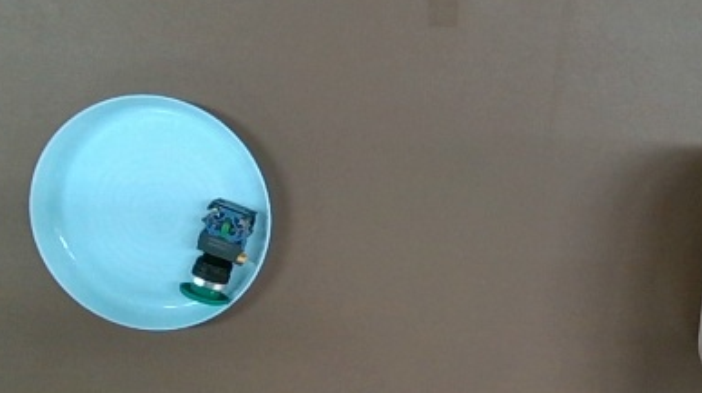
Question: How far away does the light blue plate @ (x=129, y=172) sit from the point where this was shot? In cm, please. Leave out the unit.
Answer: 55.3

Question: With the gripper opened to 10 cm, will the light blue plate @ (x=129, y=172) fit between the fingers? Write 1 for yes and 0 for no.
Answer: 0

